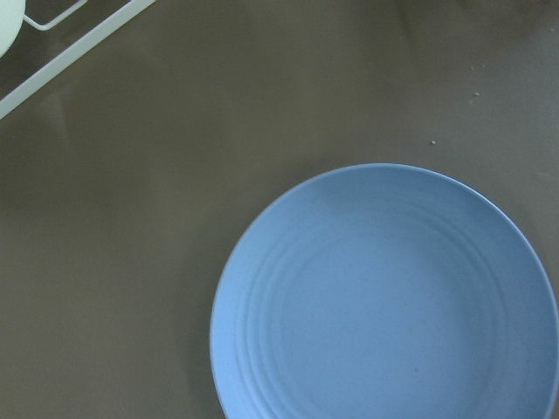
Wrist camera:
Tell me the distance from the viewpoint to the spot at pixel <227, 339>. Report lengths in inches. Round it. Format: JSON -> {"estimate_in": 11}
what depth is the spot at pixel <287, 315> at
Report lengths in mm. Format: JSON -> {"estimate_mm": 282}
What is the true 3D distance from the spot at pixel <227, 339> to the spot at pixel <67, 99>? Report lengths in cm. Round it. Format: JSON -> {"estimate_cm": 21}
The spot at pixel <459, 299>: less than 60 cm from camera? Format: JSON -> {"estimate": true}
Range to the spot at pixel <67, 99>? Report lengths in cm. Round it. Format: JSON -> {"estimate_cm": 29}
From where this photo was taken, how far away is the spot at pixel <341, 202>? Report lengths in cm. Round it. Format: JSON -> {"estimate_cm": 28}
